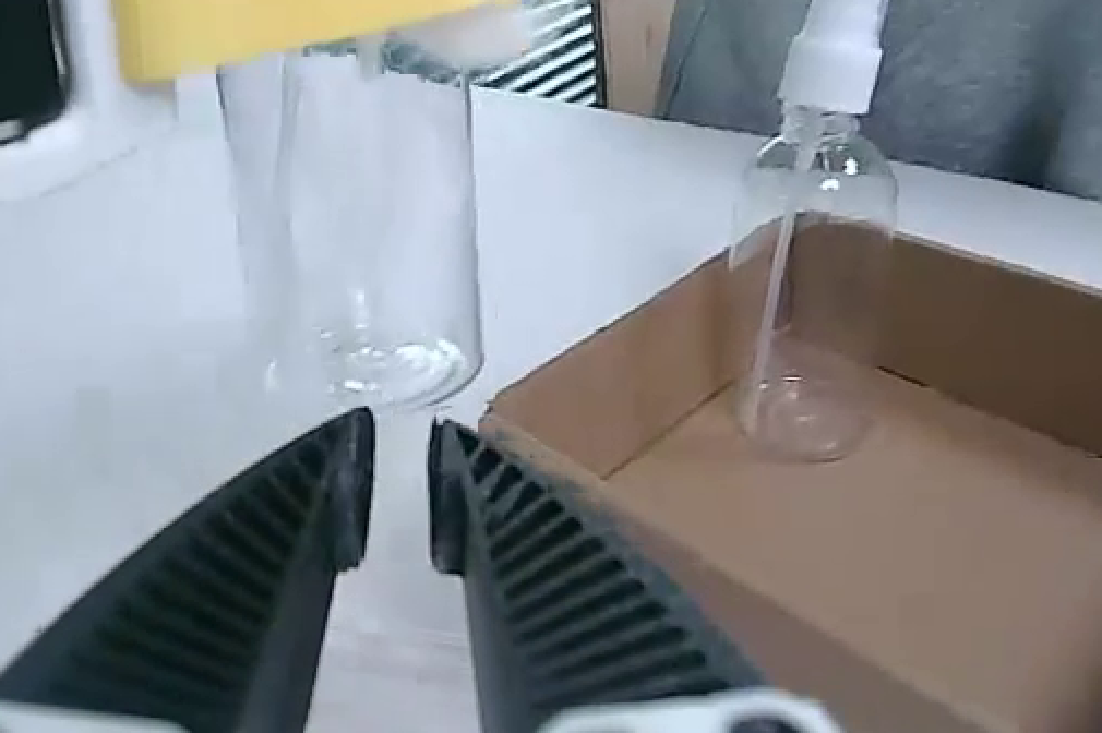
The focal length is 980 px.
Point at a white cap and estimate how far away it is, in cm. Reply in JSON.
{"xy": [834, 53], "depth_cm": 26.8}
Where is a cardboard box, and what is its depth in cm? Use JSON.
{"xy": [928, 583], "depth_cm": 28.1}
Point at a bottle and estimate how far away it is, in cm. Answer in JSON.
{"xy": [815, 212], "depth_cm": 29.0}
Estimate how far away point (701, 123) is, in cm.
59.9
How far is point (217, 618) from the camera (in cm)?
9.3
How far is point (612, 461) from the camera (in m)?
0.33
